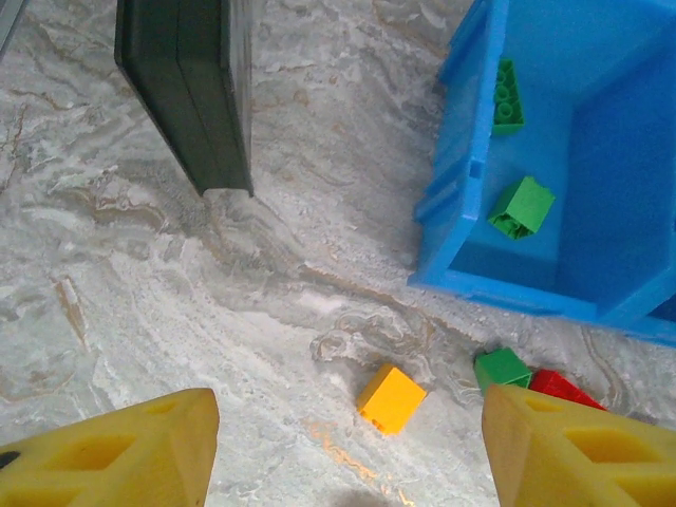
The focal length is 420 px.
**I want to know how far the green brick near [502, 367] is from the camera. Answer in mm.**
326 millimetres

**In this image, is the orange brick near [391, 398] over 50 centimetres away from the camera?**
no

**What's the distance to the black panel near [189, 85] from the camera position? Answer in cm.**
18.4 centimetres

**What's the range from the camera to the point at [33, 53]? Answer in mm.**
334 millimetres

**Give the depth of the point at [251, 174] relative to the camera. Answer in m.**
0.344 metres

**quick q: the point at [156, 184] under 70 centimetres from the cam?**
yes

